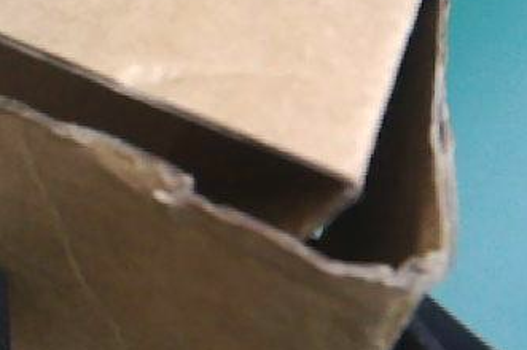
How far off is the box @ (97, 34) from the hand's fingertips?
5.0 cm
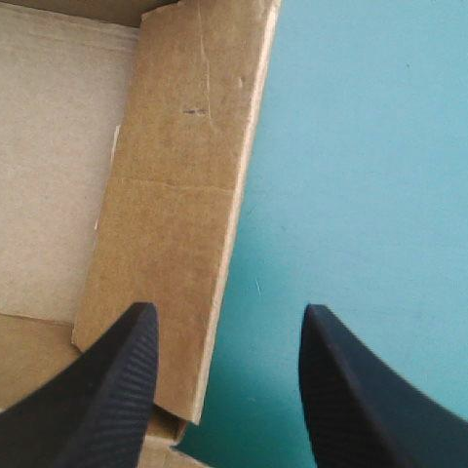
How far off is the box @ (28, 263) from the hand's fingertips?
18.7 cm
